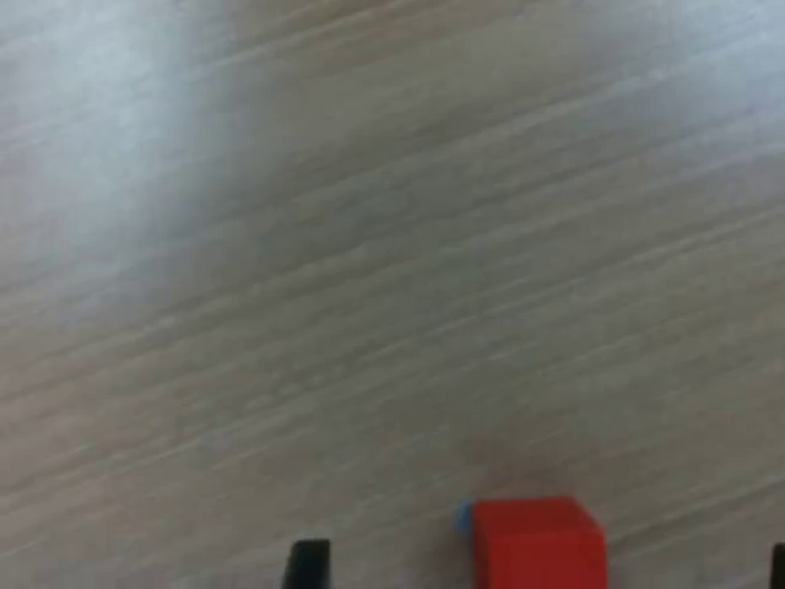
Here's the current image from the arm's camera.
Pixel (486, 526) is 0.02m above the work surface.
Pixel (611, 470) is 0.00m above the work surface.
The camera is 0.18m above the work surface.
